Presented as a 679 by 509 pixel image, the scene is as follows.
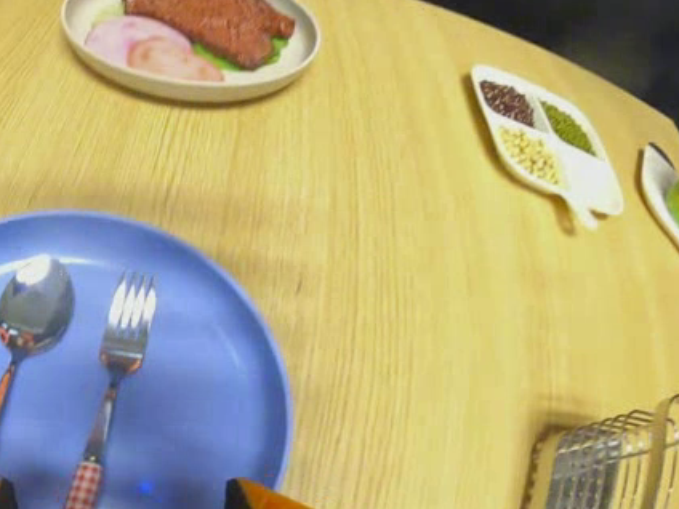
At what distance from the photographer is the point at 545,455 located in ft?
0.892

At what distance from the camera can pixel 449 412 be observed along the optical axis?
271mm

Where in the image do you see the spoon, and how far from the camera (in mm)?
(7, 372), 187 mm

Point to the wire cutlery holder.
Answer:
[620,484]

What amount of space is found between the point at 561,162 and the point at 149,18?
360mm

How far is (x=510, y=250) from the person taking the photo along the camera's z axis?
0.353 metres

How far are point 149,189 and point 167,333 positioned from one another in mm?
105

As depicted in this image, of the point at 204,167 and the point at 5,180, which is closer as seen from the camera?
the point at 5,180

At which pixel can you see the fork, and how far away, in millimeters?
[98, 436], 190 millimeters

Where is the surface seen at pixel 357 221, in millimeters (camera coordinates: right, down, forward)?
(12, -22, 321)

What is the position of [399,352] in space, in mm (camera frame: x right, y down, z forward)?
(35, 58, 280)

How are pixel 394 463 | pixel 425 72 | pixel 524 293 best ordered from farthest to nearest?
1. pixel 425 72
2. pixel 524 293
3. pixel 394 463

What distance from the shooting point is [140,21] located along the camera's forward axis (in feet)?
1.135

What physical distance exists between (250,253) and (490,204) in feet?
0.620

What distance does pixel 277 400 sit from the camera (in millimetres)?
216

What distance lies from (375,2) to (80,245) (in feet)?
1.522

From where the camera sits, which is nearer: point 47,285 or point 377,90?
point 47,285

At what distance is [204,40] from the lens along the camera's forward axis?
1.170 feet

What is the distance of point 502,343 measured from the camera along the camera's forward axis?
0.308 m

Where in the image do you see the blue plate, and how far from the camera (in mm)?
(207, 404), 218 mm

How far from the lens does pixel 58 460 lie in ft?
0.595
